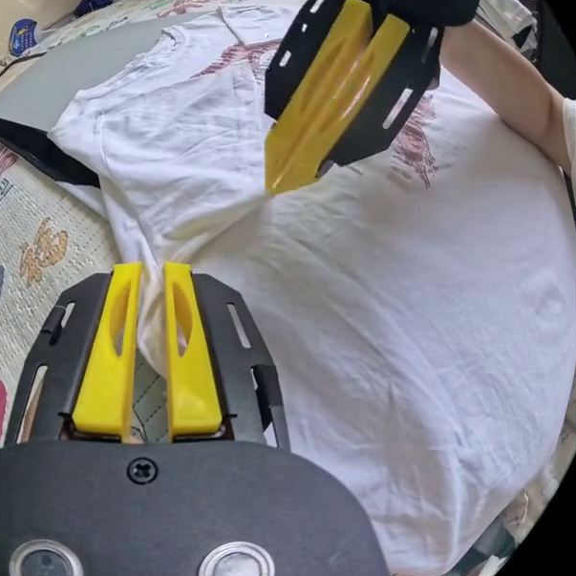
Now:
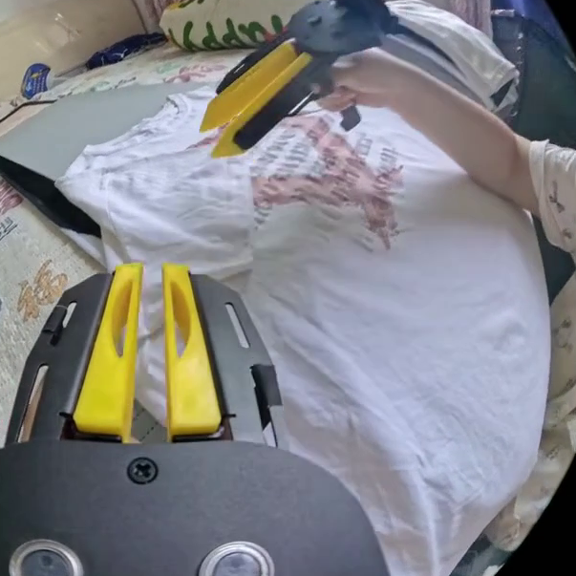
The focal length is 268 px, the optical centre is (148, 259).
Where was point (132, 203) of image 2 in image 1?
[129, 144]
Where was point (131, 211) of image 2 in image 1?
[129, 152]
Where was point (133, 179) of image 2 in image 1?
[129, 118]
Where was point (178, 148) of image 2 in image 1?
[177, 80]
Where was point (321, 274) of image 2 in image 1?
[355, 214]
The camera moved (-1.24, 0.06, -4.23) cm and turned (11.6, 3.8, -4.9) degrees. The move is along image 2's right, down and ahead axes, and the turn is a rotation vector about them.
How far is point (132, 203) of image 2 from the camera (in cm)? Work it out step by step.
Same point in image 1: (129, 144)
Lens distortion: too large to triangulate
Depth ~ 44.1 cm
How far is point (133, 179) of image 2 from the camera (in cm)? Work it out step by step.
Same point in image 1: (129, 118)
Lens distortion: too large to triangulate
Depth ~ 49.1 cm
